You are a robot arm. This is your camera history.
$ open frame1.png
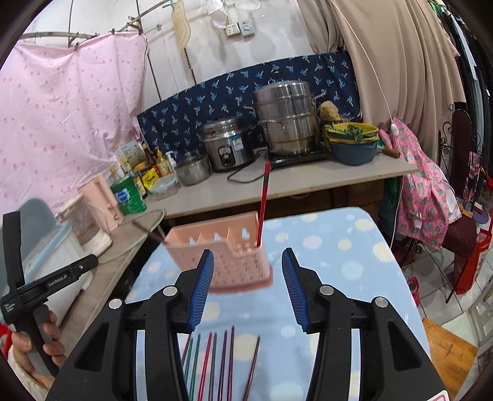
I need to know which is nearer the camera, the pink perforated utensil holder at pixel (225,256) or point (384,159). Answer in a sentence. That's the pink perforated utensil holder at pixel (225,256).
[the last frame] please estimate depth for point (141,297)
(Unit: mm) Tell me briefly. 408 mm or so.
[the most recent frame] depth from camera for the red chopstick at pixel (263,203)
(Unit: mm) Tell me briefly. About 331 mm from the camera.
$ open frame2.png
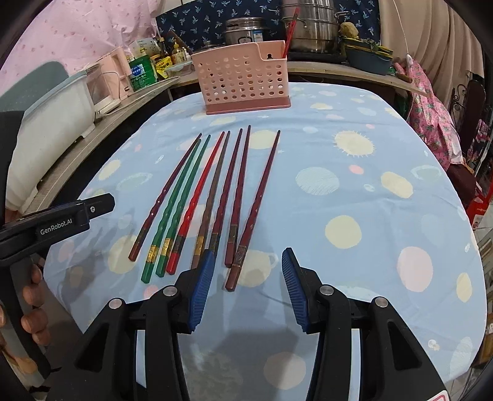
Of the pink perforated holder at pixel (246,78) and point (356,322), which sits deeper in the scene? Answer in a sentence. The pink perforated holder at pixel (246,78) is the more distant one.
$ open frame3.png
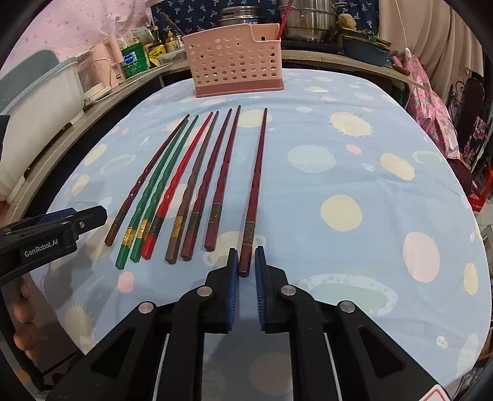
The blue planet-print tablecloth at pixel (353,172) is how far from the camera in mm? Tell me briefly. Depth: 164 mm.
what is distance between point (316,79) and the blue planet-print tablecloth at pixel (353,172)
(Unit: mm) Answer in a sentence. I'd say 335 mm.
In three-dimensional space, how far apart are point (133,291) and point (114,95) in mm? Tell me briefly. Close to 516 mm.
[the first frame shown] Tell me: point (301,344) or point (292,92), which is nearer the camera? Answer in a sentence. Pretty sure it's point (301,344).
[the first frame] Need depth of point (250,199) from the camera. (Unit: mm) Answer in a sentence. It's about 659 mm away.
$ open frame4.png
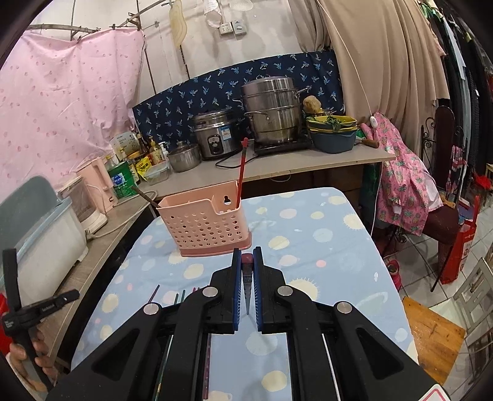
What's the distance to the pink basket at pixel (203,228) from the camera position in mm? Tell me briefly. 406 mm, roughly.
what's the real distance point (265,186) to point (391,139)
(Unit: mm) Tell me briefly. Looks like 716 mm.
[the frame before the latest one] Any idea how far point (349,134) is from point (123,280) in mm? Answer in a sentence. I get 289 mm.
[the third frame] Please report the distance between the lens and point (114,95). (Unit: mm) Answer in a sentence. It's 358 mm away.
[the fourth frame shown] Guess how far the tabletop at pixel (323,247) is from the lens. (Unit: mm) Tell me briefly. Roughly 377 mm from the viewpoint.
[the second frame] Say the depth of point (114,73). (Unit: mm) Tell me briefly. Roughly 482 mm.
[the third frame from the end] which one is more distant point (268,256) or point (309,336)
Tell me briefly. Point (268,256).
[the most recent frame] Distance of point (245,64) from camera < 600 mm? No
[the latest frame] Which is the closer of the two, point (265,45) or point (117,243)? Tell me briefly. Point (117,243).
